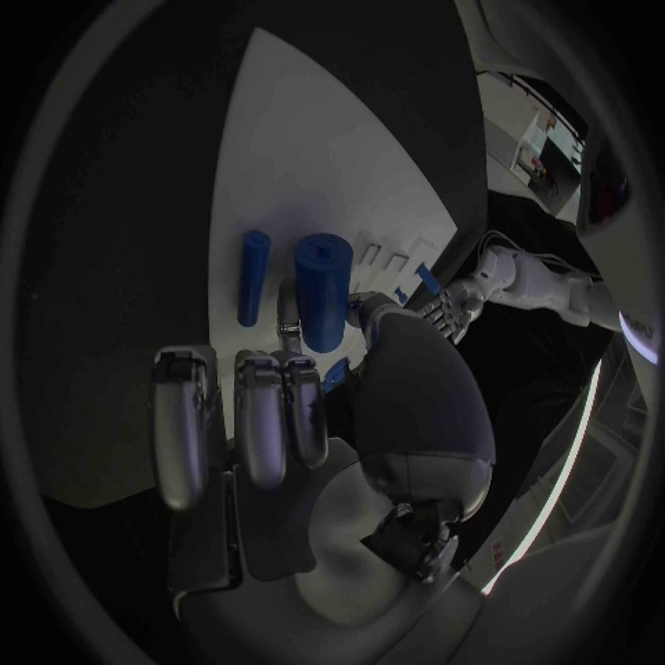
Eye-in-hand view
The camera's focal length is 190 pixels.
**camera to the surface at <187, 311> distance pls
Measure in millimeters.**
About 97mm.

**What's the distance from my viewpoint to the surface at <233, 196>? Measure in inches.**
About 3in.

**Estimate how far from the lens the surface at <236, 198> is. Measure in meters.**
About 0.07m.

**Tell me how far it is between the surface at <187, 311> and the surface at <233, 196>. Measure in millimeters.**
About 65mm.

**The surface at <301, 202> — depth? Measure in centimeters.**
About 9cm.

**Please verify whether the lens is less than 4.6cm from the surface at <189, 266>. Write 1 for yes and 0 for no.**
0

